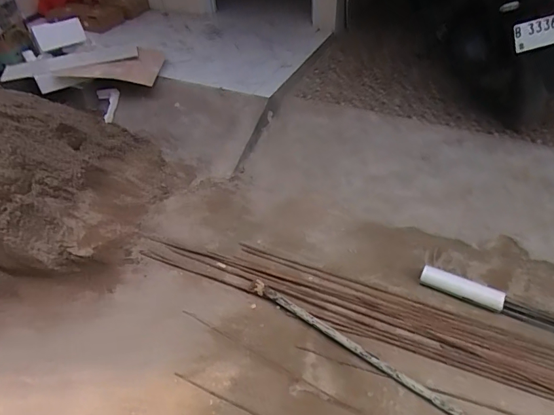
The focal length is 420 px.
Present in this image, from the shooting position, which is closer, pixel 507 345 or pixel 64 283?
pixel 507 345

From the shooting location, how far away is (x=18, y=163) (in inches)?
77.59

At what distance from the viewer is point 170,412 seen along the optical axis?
4.707 feet

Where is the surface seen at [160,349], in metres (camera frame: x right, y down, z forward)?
(-0.456, 0.556, 1.646)

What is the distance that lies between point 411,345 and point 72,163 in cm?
178.4

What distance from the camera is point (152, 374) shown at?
1.564m

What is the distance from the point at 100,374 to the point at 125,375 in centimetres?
10.1

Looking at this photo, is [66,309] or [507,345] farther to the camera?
[66,309]

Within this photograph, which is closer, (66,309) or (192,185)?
(66,309)

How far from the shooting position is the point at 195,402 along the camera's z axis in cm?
145.2

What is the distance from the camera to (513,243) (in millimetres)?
1963

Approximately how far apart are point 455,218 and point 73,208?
6.166 ft

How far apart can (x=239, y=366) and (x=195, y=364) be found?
0.164 metres

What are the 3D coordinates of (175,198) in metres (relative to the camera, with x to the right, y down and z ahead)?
(-0.538, -0.050, 2.227)

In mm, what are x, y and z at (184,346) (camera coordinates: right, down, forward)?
(-357, 537, 1626)

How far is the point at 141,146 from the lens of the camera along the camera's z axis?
260.3cm

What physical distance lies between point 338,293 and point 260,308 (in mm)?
334

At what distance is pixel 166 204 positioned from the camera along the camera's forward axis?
2.226m

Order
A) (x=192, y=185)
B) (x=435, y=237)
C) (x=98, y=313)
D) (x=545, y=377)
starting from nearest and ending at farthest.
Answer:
(x=545, y=377), (x=98, y=313), (x=435, y=237), (x=192, y=185)

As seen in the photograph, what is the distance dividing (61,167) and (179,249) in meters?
0.732

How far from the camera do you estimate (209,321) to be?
1.695 meters

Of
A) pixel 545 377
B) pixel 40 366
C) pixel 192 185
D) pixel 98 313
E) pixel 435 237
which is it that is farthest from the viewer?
pixel 192 185

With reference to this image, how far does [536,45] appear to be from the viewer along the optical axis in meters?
1.845
